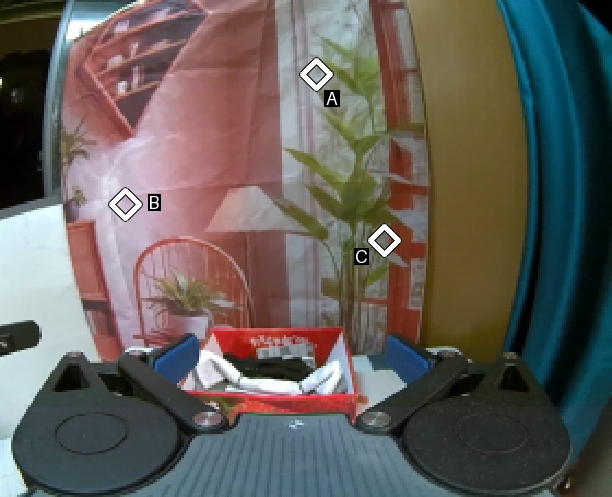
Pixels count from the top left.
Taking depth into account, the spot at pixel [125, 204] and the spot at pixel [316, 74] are 67.7 centimeters apart.
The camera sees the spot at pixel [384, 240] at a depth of 72.9 centimeters.
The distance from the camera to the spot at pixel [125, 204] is 77.0 centimeters.
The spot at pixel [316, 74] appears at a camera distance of 62.5 centimeters.
